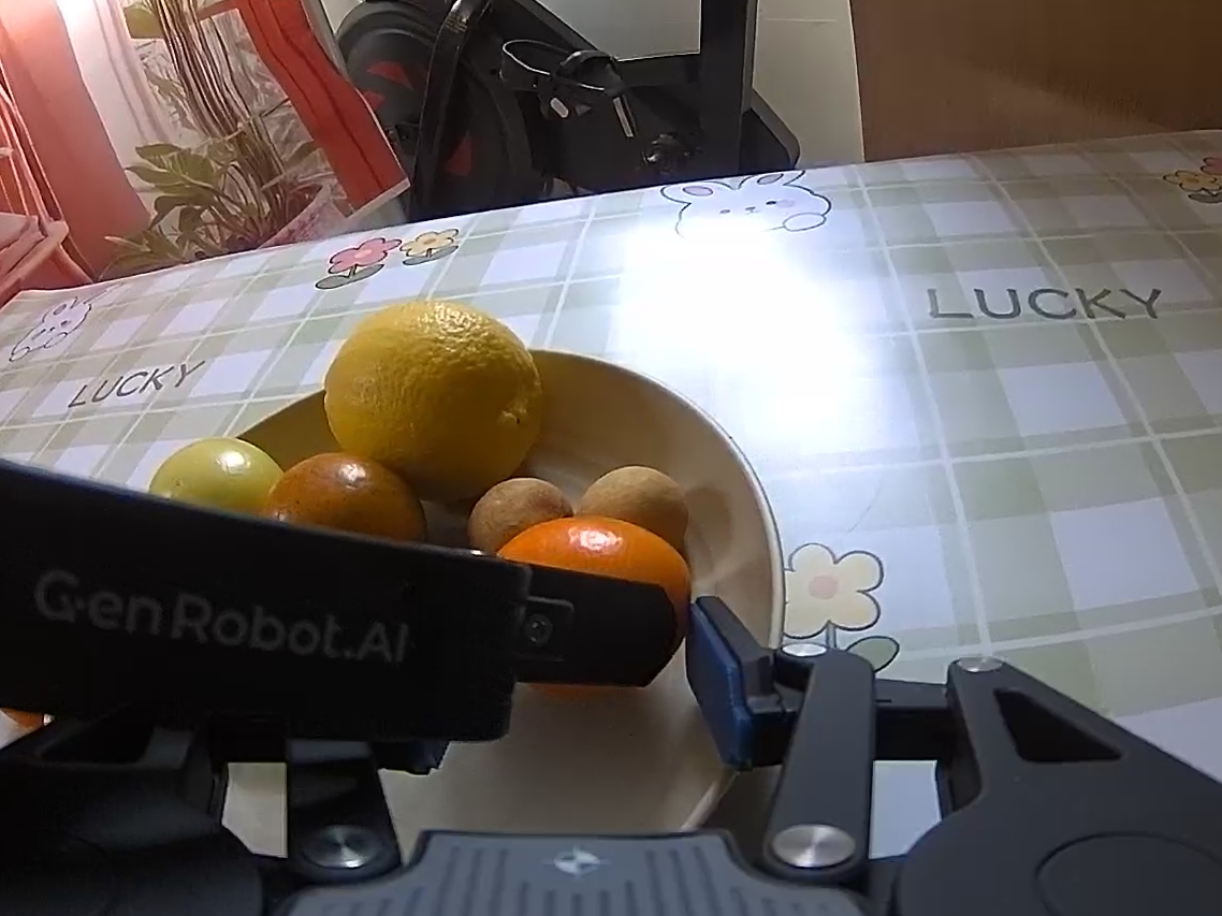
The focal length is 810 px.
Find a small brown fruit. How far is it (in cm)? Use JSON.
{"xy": [643, 498], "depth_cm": 18.4}
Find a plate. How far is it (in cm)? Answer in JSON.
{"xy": [583, 760], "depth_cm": 15.7}
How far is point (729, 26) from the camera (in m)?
0.813
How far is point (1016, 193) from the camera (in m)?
0.305
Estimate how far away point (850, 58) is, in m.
1.008
